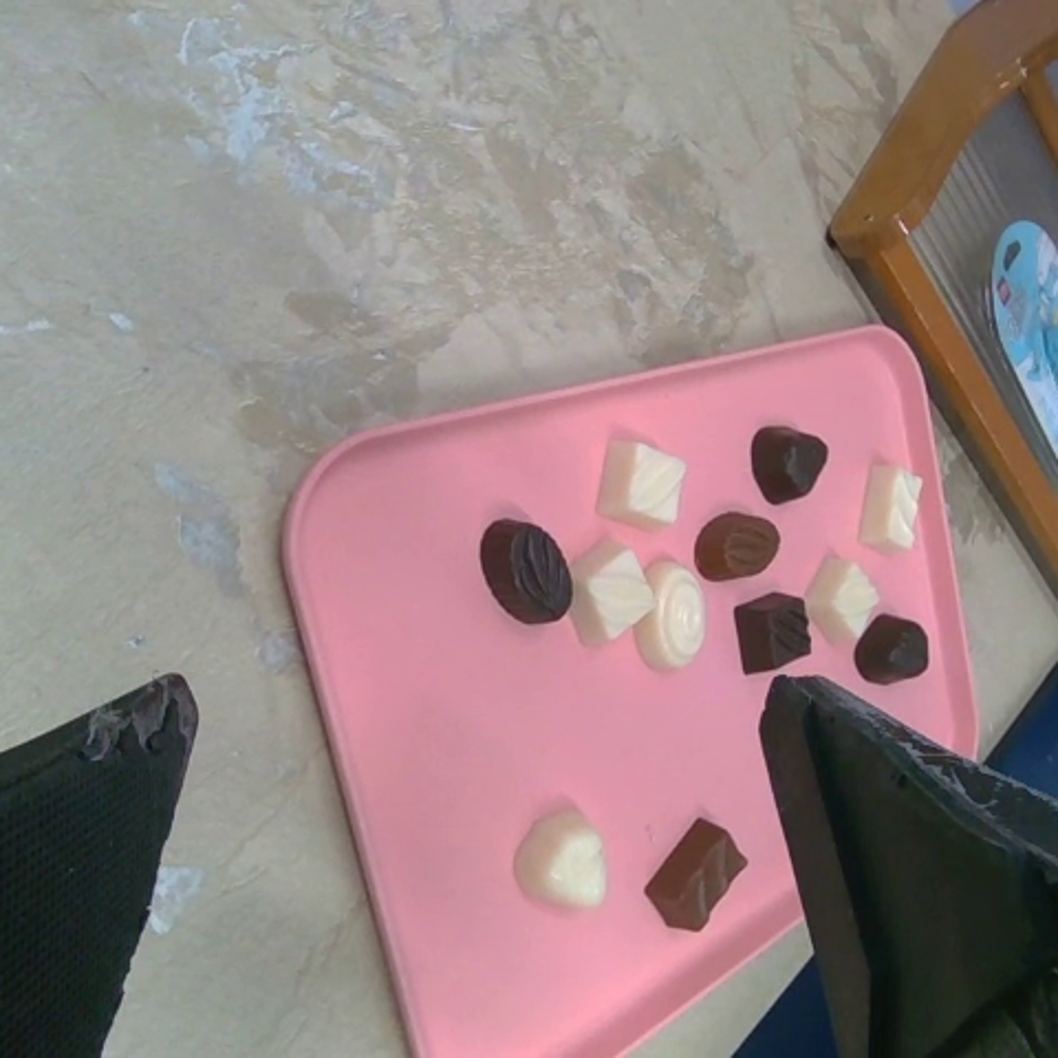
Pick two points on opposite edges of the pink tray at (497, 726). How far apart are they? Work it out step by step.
Physical span ≈ 22.0 cm
Opposite edges: (585, 385), (712, 985)
Span in pixels = √((712 - 585)² + (985 - 385)²) = 613 px
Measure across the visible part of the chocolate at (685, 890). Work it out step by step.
Physical span ≈ 3.8 cm
Opposite edges: (663, 922), (726, 834)
Span in pixels = √((726 - 663)² + (922 - 834)²) = 108 px
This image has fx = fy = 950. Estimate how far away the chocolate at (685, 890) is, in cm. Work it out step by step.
Depth = focal length × physical span / span in pixels = 950 × 3.8 / 108 = 33.4 cm
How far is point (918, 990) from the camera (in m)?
0.103
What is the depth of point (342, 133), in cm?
27.5
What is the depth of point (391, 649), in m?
0.280
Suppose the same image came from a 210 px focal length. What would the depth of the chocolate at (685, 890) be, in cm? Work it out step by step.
Depth = focal length × physical span / span in pixels = 210 × 3.8 / 108 = 7.4 cm
